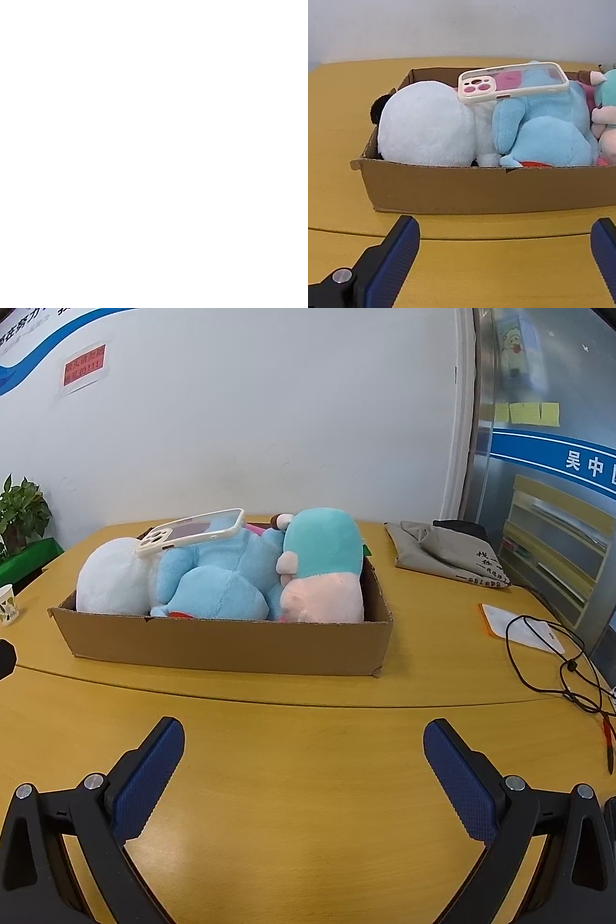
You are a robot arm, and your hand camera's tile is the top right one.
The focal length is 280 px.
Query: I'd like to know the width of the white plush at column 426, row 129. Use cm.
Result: 14.2 cm.
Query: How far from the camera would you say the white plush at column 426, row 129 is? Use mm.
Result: 306 mm.
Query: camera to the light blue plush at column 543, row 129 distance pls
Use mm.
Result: 333 mm.
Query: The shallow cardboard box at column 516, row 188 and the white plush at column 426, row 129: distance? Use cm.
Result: 12.3 cm.
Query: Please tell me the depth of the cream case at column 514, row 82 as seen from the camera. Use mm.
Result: 358 mm.
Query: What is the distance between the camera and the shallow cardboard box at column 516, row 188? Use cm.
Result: 31.9 cm.
